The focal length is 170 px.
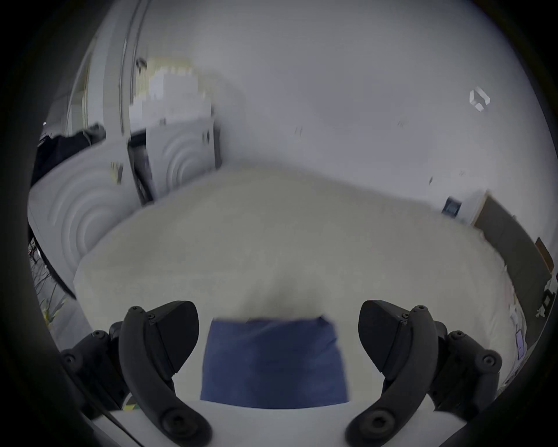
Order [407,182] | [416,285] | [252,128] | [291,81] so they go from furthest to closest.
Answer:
[252,128] > [407,182] > [291,81] > [416,285]

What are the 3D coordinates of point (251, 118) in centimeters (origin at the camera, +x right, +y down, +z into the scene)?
(-19.6, -74.2, 100.2)

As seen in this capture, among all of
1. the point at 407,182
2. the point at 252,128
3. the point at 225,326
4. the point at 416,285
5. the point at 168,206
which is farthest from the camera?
the point at 252,128

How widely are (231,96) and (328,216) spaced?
3.616ft

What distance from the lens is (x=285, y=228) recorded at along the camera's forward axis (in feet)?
1.756

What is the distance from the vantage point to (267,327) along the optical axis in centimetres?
25.1

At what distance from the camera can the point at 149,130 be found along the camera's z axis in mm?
537

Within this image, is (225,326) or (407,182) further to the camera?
(407,182)

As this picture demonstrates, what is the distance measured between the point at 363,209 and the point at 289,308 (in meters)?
0.573

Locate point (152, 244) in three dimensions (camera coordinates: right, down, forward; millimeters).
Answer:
(-403, 64, 418)

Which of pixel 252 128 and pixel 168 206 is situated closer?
pixel 168 206

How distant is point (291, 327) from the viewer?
250 mm

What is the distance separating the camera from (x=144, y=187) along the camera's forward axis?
652 mm

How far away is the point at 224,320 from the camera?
263 millimetres

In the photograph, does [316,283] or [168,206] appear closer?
[316,283]

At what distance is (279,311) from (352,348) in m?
0.175

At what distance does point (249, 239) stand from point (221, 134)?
1.062 meters

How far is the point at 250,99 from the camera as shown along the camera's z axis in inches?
36.24

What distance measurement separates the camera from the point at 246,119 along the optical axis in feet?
3.331

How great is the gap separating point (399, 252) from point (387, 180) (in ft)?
2.186

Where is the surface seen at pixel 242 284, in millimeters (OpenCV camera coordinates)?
(-86, 140, 361)

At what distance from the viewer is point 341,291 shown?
1.176 ft

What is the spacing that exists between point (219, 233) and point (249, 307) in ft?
0.844
